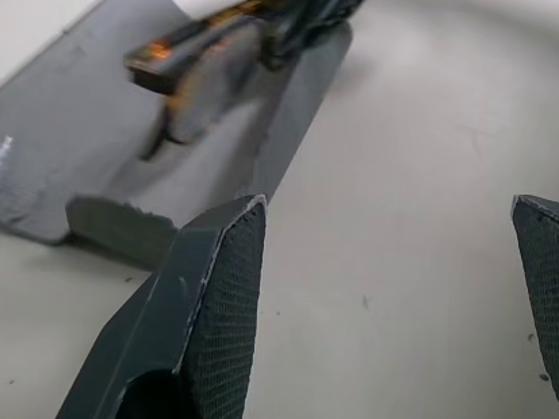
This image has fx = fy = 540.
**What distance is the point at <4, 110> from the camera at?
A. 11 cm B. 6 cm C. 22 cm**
C. 22 cm

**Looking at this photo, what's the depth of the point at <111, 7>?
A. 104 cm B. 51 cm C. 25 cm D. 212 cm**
C. 25 cm

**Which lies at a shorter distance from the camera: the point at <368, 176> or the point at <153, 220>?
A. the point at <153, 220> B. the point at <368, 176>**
A. the point at <153, 220>

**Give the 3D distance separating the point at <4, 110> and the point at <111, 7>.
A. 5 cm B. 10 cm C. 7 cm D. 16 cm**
C. 7 cm

